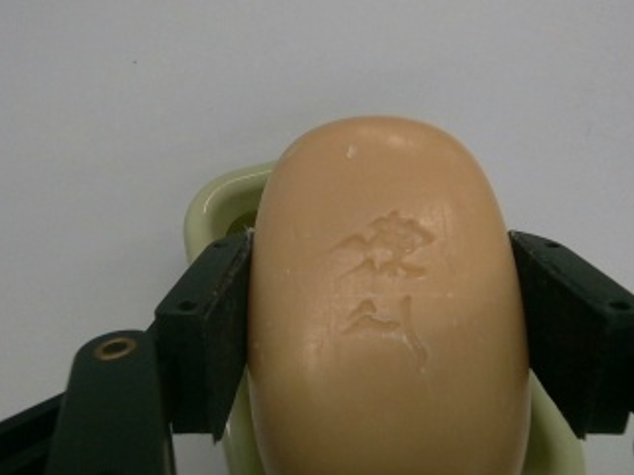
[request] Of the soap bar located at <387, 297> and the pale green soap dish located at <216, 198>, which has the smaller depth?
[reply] the soap bar
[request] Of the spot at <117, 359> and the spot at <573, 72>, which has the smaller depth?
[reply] the spot at <117, 359>
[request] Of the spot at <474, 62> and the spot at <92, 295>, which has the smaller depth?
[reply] the spot at <92, 295>
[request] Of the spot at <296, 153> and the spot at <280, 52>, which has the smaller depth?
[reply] the spot at <296, 153>
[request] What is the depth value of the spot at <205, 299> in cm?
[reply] 7.0 cm
